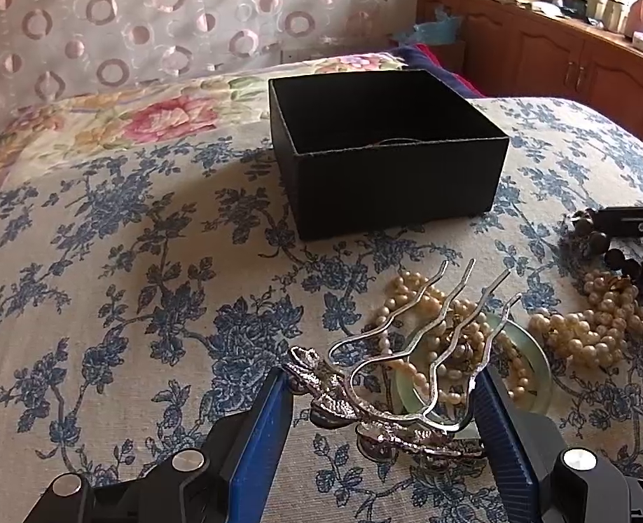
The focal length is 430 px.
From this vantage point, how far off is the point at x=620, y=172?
31.6 centimeters.

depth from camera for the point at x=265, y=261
23.9 centimeters.

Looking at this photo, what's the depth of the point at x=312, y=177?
21.9 centimeters.

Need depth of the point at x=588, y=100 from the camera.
123.2 centimeters.

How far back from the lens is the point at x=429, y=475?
14.7 centimeters.

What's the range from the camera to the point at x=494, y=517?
13.1 centimeters.

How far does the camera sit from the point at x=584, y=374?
17.4 centimeters.

